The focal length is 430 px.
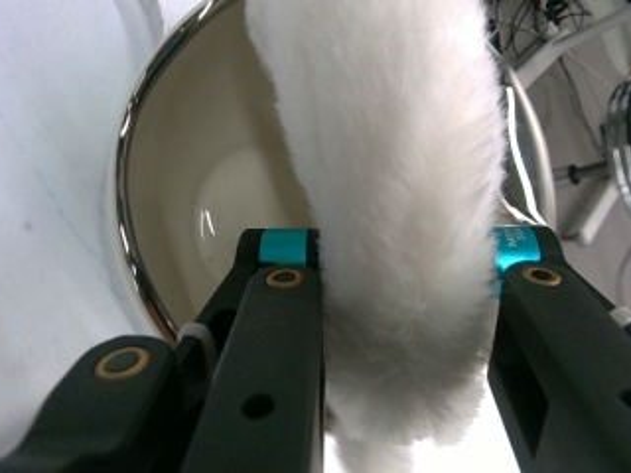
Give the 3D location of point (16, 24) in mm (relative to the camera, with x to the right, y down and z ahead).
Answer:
(-106, -76, 163)

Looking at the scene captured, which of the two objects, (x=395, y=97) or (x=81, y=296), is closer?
(x=395, y=97)

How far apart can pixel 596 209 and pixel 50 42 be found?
5.719ft

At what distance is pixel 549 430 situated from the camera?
0.057 meters

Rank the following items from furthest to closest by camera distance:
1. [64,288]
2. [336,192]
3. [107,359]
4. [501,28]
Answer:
[501,28], [64,288], [336,192], [107,359]

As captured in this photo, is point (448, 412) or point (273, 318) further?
point (448, 412)

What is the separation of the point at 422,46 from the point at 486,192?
0.096 ft

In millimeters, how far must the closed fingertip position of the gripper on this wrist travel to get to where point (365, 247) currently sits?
32

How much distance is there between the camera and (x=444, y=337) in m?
0.084

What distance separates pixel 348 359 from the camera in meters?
0.090

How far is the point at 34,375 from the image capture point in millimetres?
155

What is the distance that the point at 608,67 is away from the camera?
5.851 feet

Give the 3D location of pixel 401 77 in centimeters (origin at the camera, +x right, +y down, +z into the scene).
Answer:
(1.5, -2.8, 7.4)

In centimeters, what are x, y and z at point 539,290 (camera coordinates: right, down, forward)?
(3.8, 0.9, 6.9)

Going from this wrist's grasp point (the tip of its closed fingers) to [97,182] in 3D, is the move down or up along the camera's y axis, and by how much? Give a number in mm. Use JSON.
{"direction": "up", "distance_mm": 27}

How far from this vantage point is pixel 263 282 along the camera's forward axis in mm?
76

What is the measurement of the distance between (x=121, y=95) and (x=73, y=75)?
0.017 m

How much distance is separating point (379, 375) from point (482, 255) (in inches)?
1.30

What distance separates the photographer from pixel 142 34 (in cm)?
18.4

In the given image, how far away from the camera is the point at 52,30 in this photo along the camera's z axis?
0.552 feet

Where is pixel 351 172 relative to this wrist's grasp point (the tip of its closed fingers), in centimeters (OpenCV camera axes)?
(-1.2, -1.8, -3.2)

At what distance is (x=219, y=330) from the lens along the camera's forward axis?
80mm

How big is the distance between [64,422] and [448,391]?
0.070 meters

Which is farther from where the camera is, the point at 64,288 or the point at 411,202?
the point at 64,288

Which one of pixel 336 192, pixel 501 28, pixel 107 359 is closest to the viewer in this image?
pixel 107 359

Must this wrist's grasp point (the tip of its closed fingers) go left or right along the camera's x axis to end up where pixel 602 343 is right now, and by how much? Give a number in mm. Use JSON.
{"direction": "right", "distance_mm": 20}

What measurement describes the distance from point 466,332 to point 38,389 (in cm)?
14.7
